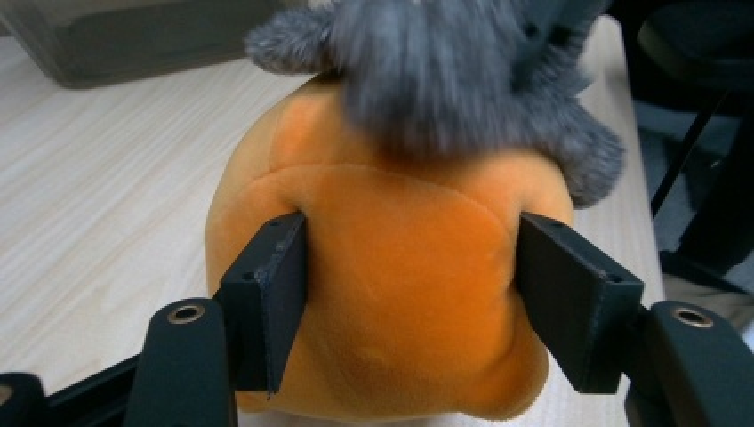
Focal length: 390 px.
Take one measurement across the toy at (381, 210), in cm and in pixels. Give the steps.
Physical size ~ 9.3 cm
Endpoints: (210, 210), (571, 210)
Size in the image = 571 - 210 = 361 px
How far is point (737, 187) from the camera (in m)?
0.357
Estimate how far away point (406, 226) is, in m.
0.081
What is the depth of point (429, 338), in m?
0.083
